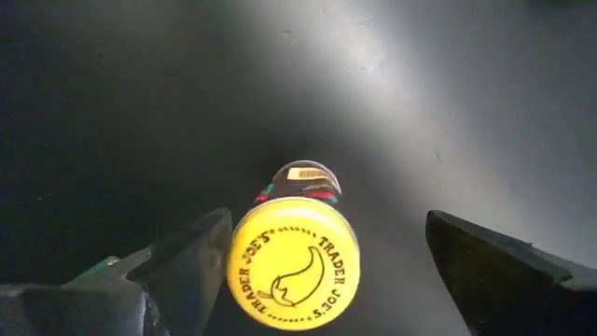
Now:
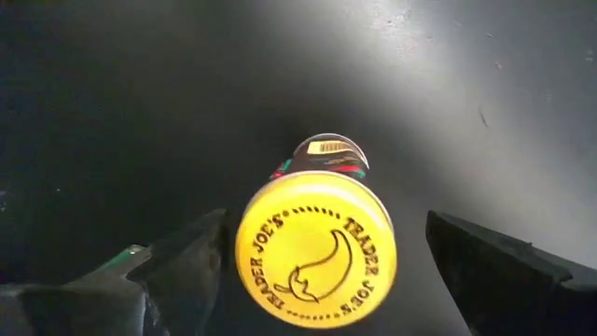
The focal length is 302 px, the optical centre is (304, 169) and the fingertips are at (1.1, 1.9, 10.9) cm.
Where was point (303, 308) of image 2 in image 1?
[282, 312]
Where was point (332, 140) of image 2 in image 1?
[309, 167]
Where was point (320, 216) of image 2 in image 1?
[300, 234]
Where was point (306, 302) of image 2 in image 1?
[284, 307]
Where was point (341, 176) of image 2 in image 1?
[317, 202]
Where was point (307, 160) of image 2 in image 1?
[287, 184]
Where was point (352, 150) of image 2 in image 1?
[326, 178]
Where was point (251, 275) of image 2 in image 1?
[239, 283]
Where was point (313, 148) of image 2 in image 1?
[293, 174]
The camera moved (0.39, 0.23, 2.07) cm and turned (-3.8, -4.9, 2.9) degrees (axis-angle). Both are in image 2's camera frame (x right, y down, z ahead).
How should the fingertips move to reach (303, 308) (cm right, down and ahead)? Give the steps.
Same point in image 1: (282, 312)
Lens distortion: small
Without the rotation = (282, 312) rotated by (3.8, 4.9, -2.9) degrees = (315, 288)
Shift in y = 288 - 308 = -20 px
Pixels from centre = 288 - 169 = 119 px
Depth = (focal length * move down - pixels from centre * move ahead) / shift = (302 * 0.23 - 119 * 2.07) / (-20) = (69.46 - 246.33) / (-20) = -176.87 / (-20) = 8.8 cm
Right of the camera = (x - centre x) * depth / focal length = (303 - 304) * 8.8 / 302 = 0.0 cm
Down from the camera = (y - centre y) * depth / focal length = (308 - 169) * 8.8 / 302 = 4.1 cm
From the fingertips = (right, down, depth) - fingertips = (0.0, 4.1, 8.8) - (1.1, 1.9, 10.9) = (-1.1, 2.2, -2.1) cm
Is that point where the fingertips would close? maybe
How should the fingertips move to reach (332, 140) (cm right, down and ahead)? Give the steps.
Same point in image 1: (309, 167)
Lens distortion: small
Without the rotation = (309, 167) rotated by (3.8, 4.9, -2.9) degrees = (334, 146)
Shift in y = 146 - 140 = 6 px, too small to triangulate
Depth ~ 17.5 cm
Right of the camera = (x - centre x) * depth / focal length = (332 - 304) * 17.5 / 302 = 1.6 cm
Down from the camera = (y - centre y) * depth / focal length = (140 - 169) * 17.5 / 302 = -1.7 cm
From the fingertips = (right, down, depth) - fingertips = (1.6, -1.7, 17.5) - (1.1, 1.9, 10.9) = (0.5, -3.6, 6.6) cm
Is that point where the fingertips would close? no
